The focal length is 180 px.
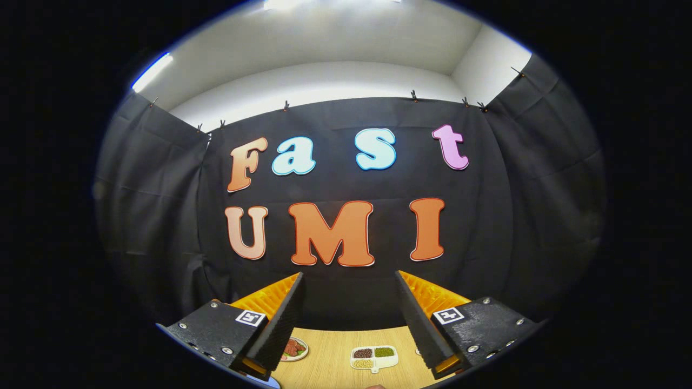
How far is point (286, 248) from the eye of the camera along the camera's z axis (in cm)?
70.0

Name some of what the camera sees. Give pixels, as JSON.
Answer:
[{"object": "wooden table", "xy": [330, 359]}, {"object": "divided dish", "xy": [374, 359]}, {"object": "food plate", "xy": [295, 349]}]

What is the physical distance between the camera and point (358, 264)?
2.153 ft

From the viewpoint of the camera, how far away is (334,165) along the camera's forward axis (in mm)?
740

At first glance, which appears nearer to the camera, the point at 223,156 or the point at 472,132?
the point at 472,132

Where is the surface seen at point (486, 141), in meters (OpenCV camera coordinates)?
(0.760, -0.382, 0.715)

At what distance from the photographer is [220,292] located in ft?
2.385

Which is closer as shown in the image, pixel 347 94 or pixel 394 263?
pixel 394 263

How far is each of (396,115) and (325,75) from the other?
85.1 centimetres

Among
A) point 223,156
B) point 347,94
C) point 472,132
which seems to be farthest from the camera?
point 347,94

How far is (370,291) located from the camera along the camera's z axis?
633mm

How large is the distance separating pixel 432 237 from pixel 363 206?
32.1cm

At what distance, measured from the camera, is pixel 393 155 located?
0.726 m

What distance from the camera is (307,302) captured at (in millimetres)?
649

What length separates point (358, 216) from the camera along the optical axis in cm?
68.6

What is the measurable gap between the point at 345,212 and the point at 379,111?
2.005ft

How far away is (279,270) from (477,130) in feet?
4.339

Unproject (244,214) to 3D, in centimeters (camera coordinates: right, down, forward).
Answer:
(-51.4, 7.3, 74.6)
